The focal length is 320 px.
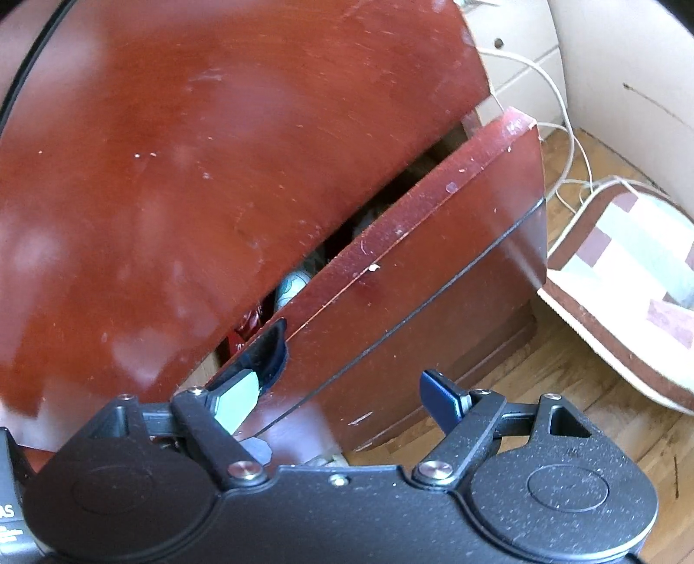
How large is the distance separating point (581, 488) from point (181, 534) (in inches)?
2.86

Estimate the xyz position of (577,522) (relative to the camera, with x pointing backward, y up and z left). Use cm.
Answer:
(-3.5, -3.8, -4.1)

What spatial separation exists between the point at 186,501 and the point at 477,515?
0.051 metres

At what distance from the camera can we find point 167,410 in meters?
0.082

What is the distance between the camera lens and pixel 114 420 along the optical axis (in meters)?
0.071

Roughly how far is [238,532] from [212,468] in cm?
2.0

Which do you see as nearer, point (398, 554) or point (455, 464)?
point (398, 554)

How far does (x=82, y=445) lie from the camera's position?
5.2 centimetres

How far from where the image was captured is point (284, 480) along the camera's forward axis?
55mm

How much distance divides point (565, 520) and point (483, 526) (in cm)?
1.6

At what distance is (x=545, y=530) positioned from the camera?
3.5cm

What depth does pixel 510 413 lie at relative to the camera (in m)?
0.083

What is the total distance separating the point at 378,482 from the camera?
2.16 inches

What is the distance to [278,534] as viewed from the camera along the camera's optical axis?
4.1 cm

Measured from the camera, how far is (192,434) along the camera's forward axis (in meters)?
0.068

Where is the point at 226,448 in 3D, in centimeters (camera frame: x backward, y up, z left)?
(-6.3, -3.2, 2.5)

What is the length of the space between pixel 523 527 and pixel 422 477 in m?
0.023

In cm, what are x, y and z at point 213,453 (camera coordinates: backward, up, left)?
(-6.1, -3.3, 2.8)

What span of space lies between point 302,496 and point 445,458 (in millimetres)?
31
